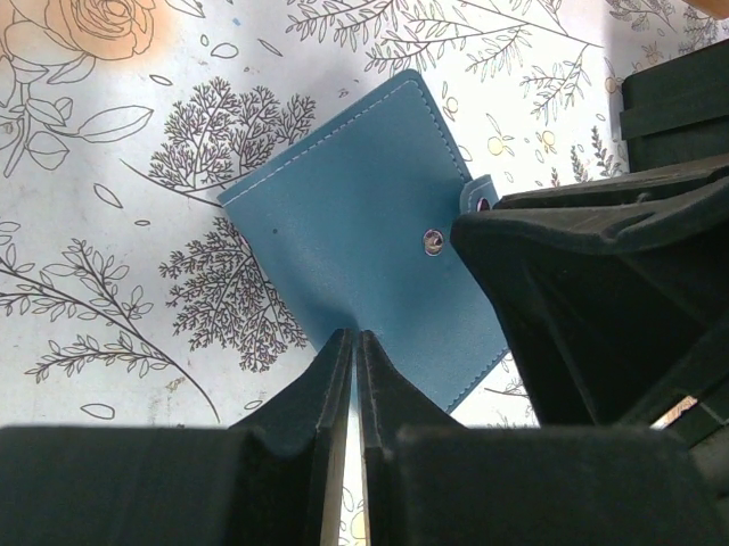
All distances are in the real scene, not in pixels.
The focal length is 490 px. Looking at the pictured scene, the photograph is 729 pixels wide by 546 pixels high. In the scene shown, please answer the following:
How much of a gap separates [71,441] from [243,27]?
15.0cm

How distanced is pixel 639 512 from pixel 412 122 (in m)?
0.142

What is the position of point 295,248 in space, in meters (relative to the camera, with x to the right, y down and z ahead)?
(-0.020, -0.007, 0.144)

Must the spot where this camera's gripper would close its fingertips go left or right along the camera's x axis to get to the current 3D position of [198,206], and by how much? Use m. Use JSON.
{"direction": "left", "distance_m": 0.047}

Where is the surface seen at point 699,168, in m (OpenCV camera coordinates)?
(0.074, -0.023, 0.107)

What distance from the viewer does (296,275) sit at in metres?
0.146

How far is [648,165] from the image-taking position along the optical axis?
24.3 centimetres

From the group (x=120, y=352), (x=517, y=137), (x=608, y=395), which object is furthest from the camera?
(x=517, y=137)

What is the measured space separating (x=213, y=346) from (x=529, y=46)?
0.183 m

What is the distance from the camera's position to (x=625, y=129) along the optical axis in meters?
0.241

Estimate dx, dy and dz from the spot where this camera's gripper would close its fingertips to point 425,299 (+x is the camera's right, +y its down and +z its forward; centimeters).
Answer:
(2.3, -1.1, 1.3)

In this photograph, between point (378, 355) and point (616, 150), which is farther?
point (616, 150)

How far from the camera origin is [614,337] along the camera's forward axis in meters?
0.107

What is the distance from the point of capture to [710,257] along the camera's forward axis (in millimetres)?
75

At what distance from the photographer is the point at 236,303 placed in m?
0.152

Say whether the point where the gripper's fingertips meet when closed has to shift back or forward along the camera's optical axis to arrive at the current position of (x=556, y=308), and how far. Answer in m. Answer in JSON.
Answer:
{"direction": "back", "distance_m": 0.031}

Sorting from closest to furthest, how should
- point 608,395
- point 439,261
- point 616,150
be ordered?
point 608,395, point 439,261, point 616,150

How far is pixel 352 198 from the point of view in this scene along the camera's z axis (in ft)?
0.490

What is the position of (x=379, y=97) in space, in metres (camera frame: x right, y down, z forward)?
(0.005, -0.055, 0.153)

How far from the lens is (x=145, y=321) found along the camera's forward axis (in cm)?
13.9

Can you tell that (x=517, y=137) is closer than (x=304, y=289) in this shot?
No

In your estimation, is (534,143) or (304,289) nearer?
(304,289)

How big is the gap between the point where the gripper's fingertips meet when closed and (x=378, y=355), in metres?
0.033

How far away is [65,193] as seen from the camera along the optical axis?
129 mm

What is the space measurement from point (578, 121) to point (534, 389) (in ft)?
0.508

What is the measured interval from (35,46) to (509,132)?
169 mm
